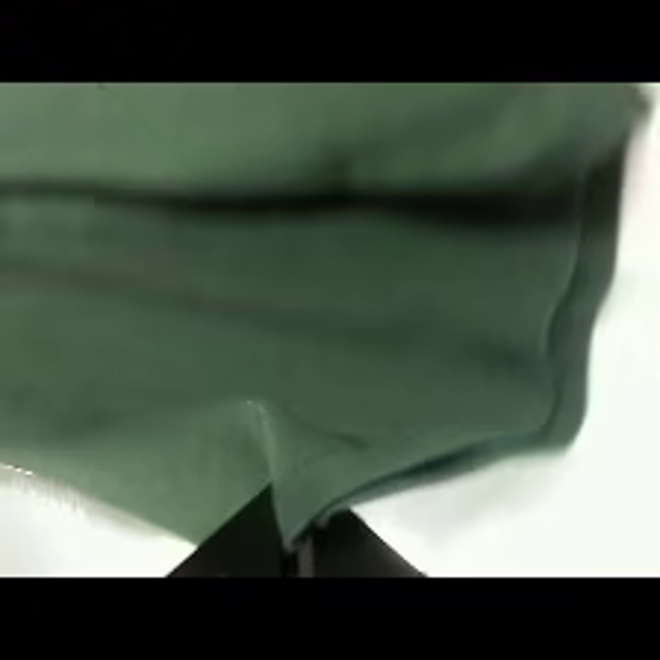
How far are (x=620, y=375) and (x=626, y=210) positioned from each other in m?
0.049

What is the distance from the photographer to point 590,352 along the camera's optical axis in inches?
8.26

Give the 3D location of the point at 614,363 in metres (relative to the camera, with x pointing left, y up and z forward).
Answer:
(-0.099, 0.001, 0.204)

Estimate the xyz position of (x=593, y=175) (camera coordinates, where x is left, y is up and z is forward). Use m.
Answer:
(-0.089, 0.055, 0.196)

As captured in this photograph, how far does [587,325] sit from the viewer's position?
0.209 metres

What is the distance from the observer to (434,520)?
0.264 meters

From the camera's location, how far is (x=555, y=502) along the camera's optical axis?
0.230 metres

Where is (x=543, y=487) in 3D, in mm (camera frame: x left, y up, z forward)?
(-88, -41, 231)

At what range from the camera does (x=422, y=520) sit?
26.8 centimetres

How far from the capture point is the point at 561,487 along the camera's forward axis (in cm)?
22.7

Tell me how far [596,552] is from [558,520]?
1.5cm

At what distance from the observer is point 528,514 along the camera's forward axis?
238mm

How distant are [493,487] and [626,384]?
0.202 ft

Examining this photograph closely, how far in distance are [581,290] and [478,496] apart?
8.4 centimetres

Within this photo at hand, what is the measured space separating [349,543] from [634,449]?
0.367 ft

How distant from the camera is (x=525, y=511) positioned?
0.781 ft

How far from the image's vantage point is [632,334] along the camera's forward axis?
19.9 cm

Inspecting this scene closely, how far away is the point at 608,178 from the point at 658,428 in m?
0.075
